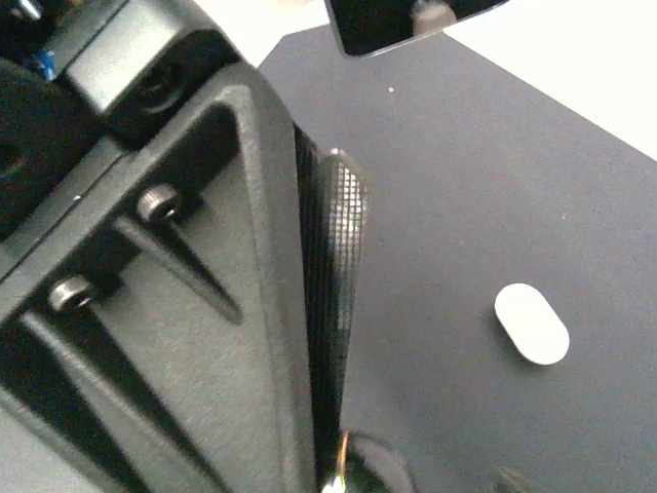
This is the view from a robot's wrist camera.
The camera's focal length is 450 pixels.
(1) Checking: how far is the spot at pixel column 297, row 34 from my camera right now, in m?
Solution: 0.66 m
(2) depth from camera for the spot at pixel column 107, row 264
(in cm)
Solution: 7 cm
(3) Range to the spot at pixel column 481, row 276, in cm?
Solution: 40 cm
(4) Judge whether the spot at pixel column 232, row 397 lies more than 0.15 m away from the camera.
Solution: No
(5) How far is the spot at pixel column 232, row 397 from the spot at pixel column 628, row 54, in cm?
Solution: 65 cm
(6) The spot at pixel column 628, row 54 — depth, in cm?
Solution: 53 cm
